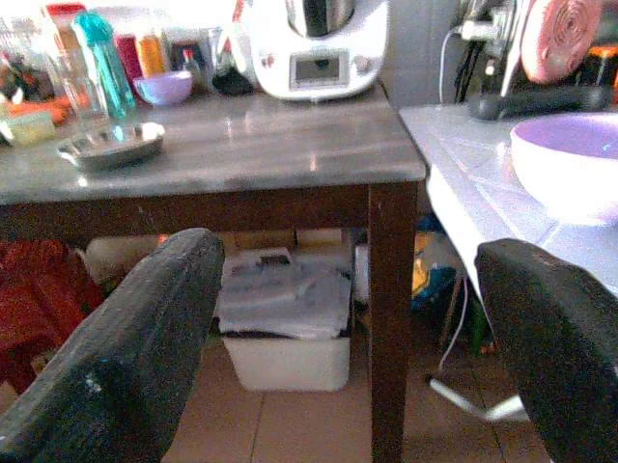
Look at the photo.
(1) In this picture, how far from the camera is point (442, 273)?
Solution: approx. 83.0 cm
(2) Am I right that point (210, 304) is closer to the camera than point (178, 177), or not?
Solution: yes
(3) Compute the depth of point (394, 268) in camera coordinates.
Solution: approx. 53.3 cm
(4) Tell me how far into the scene point (482, 292) sits, measured from the camera.
Solution: approx. 10.2 cm
(5) Depth estimate for point (491, 141), please.
Solution: approx. 50.5 cm
(6) In three-dimensional space, how far apart are point (119, 38) and point (178, 177)?
Solution: approx. 68.0 cm
(7) the camera and point (119, 38) less than 200 cm apart?
Solution: yes
